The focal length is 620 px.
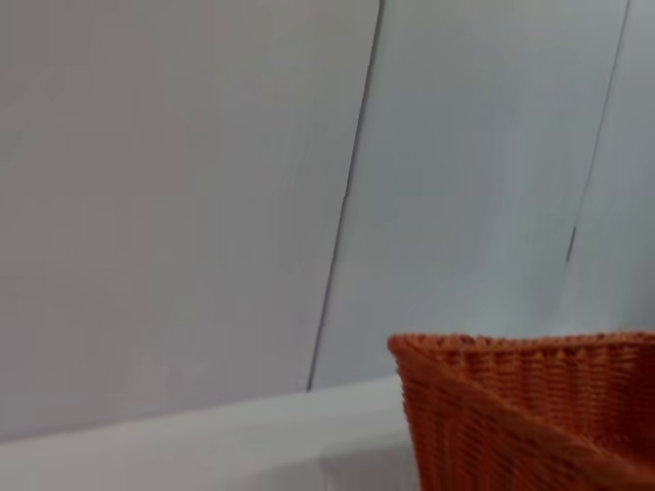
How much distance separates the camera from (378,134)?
0.479 m

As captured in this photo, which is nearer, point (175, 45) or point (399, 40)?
point (175, 45)

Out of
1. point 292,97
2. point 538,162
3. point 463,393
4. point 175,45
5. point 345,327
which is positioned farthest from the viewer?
point 538,162

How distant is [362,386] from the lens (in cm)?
55.0

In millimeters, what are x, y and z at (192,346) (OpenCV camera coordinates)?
(-87, 67, 424)

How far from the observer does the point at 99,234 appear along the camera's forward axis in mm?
360

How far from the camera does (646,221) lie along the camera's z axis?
837 mm

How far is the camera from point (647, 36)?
714 millimetres

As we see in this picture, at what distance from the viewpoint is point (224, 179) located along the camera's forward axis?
402 millimetres

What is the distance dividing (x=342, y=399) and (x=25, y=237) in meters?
0.280

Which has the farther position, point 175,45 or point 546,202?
point 546,202

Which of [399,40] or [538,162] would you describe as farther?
[538,162]

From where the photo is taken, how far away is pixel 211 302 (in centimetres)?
42.3

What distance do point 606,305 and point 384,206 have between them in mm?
462

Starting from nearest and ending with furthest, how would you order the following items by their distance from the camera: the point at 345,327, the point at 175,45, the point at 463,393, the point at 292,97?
the point at 463,393 < the point at 175,45 < the point at 292,97 < the point at 345,327

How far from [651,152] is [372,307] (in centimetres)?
49.1

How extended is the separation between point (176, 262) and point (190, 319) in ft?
0.144

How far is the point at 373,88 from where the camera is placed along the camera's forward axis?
465 millimetres

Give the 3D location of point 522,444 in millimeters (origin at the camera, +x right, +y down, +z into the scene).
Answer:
(87, 85, 271)

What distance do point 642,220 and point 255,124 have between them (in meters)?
0.628

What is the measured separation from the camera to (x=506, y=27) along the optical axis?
21.49 inches

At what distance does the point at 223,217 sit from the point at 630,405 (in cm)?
33.6

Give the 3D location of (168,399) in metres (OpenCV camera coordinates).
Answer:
(-0.103, 0.103, 0.425)
